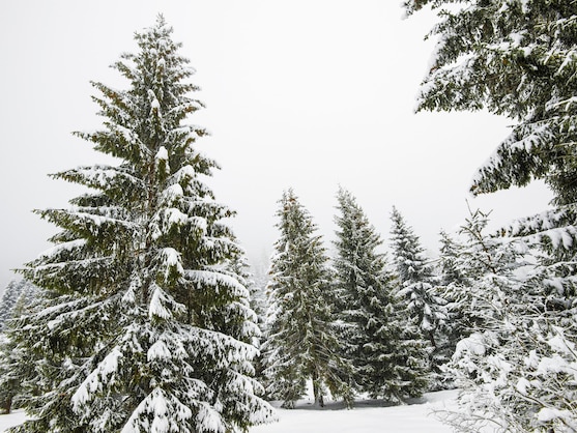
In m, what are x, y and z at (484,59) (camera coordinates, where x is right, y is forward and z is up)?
(3.63, 5.65, 2.90)

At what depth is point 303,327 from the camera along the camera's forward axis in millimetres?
16555

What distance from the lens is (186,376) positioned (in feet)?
24.2

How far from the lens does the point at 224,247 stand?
7846mm

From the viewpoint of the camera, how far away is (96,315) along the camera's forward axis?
23.1 ft

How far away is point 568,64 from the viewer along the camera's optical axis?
14.6ft

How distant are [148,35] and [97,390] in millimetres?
9732

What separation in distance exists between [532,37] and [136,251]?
9536 millimetres

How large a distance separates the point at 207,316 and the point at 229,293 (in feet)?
4.62

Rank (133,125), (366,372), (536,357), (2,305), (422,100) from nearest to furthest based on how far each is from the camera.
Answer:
(536,357)
(422,100)
(133,125)
(366,372)
(2,305)

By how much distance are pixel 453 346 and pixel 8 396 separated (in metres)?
33.7

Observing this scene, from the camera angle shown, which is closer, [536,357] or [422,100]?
[536,357]

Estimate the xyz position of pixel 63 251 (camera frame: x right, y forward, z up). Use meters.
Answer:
(-5.12, 7.02, -0.79)

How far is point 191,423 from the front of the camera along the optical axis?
7.00 meters

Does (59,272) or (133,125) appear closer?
(59,272)

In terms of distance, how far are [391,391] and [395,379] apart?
22.3 inches

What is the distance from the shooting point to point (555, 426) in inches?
109

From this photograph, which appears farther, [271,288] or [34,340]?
[271,288]

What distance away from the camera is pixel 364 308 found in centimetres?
1718

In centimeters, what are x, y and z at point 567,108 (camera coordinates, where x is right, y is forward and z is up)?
(397, 434, 154)

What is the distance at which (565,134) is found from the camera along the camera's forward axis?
202 inches

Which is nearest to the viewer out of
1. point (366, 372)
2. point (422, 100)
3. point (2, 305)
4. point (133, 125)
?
point (422, 100)

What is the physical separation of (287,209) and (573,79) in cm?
1529
